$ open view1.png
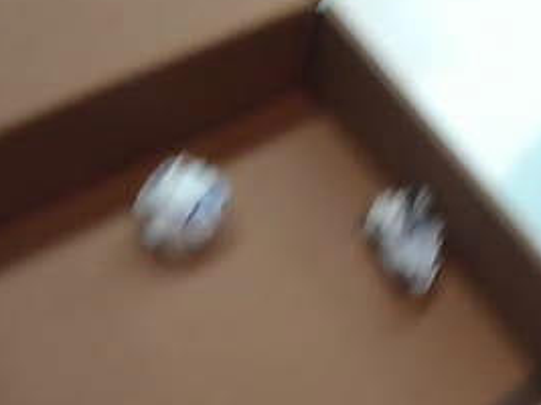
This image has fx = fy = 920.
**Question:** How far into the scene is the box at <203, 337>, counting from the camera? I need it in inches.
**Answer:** Approximately 14.7 in.

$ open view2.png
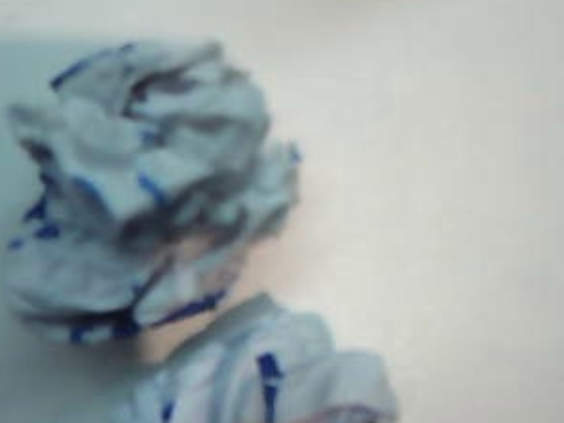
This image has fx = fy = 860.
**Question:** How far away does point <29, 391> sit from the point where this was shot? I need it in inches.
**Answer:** Approximately 4.6 in.

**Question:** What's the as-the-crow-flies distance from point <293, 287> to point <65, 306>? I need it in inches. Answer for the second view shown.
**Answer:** Approximately 1.3 in.

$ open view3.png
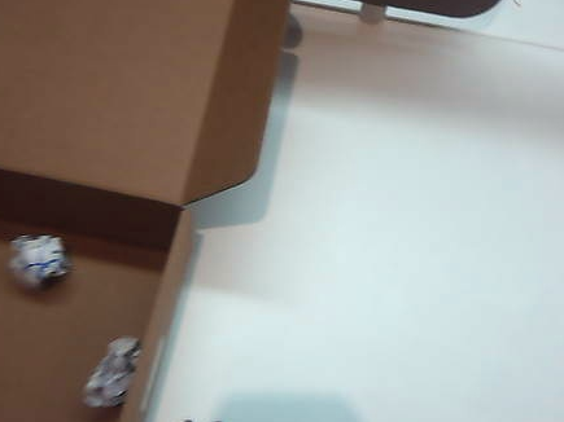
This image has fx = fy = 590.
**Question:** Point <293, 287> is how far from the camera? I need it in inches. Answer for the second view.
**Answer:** Approximately 4.7 in.

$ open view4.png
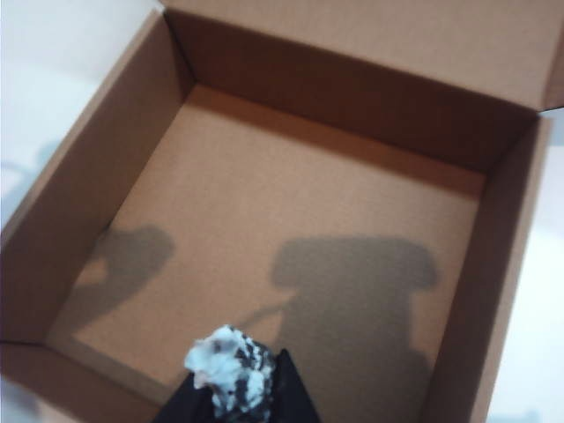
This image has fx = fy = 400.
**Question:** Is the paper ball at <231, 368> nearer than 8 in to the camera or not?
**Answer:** Yes.

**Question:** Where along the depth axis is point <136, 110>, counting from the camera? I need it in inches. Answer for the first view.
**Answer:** Approximately 14.6 in.

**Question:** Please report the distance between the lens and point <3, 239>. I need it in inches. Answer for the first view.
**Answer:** Approximately 15.0 in.

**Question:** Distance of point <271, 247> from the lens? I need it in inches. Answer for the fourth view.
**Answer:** Approximately 9.0 in.

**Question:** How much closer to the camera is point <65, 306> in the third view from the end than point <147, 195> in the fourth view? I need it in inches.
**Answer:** 5.8 in.

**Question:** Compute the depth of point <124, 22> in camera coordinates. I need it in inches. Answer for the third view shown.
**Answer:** Approximately 16.3 in.

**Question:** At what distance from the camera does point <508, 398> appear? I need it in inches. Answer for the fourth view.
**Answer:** Approximately 7.6 in.

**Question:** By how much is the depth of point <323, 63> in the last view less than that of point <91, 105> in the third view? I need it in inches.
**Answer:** 7.0 in.

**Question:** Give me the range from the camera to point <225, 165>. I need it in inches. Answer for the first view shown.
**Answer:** Approximately 16.1 in.

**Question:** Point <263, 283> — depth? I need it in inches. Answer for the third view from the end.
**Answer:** Approximately 4.7 in.

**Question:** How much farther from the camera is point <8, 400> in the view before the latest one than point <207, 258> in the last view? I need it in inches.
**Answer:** 4.8 in.

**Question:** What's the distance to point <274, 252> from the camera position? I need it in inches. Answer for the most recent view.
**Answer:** Approximately 9.0 in.

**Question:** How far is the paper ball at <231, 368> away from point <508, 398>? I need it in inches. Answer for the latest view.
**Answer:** Approximately 6.7 in.

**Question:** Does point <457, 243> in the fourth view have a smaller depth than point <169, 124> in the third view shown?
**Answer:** Yes.

